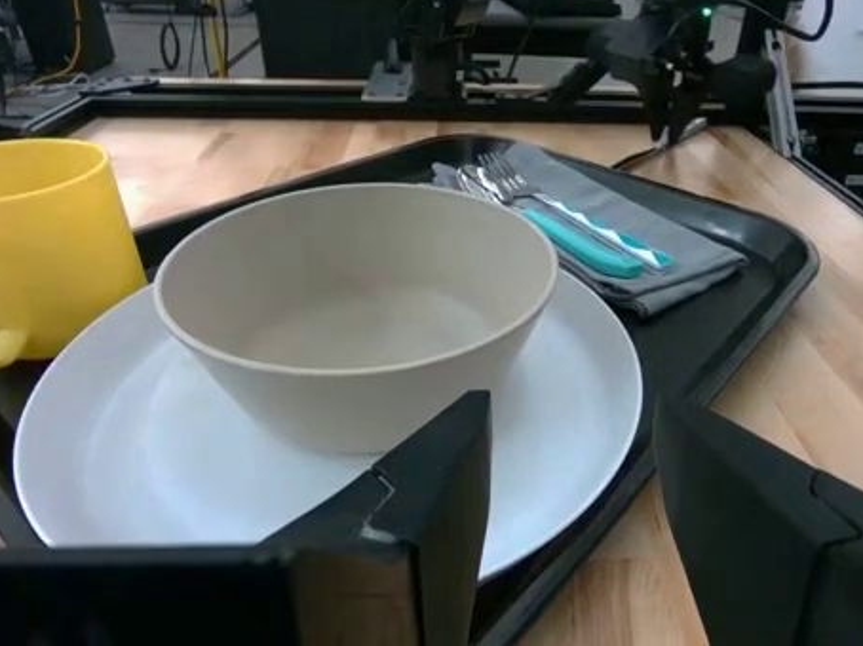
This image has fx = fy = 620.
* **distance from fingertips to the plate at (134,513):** 0.20 m
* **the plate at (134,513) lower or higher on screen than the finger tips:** lower
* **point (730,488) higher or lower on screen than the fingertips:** lower
